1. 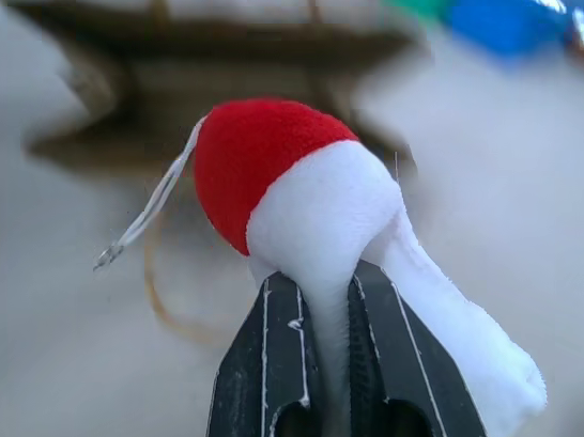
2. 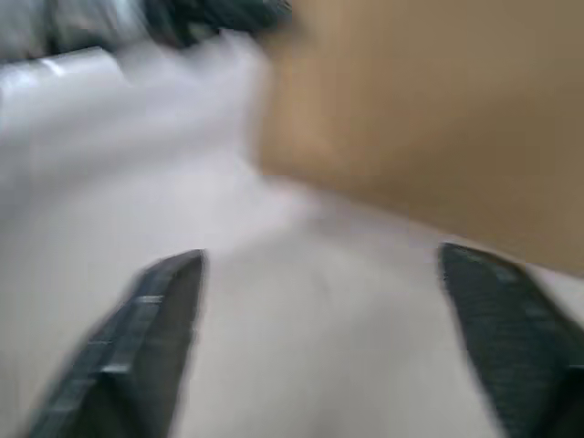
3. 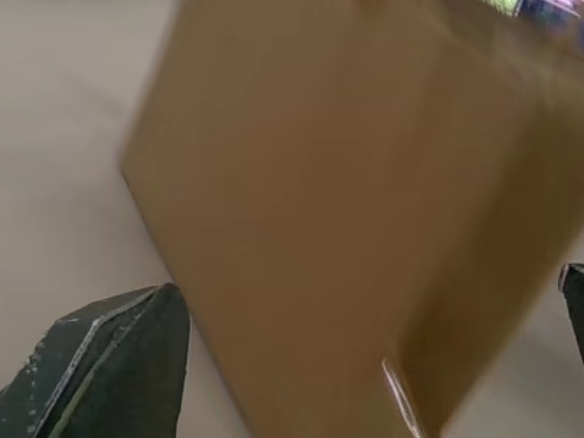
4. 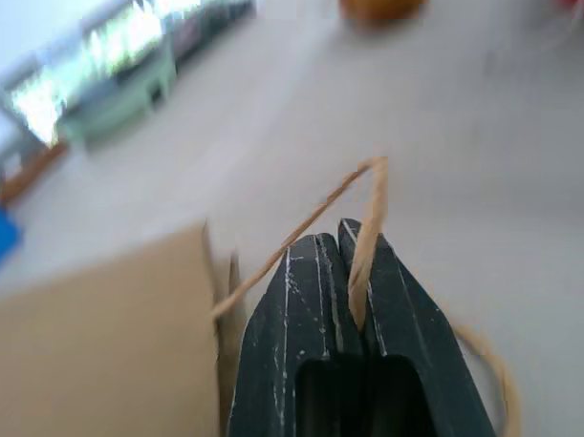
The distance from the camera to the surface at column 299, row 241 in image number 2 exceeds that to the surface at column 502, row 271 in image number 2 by 5.7 inches.
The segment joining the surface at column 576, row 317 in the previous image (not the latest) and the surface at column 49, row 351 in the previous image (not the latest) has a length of 3.2 inches.
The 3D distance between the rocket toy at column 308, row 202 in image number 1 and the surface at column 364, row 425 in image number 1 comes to 1.6 inches.
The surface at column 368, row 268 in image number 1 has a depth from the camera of 3.2 inches.
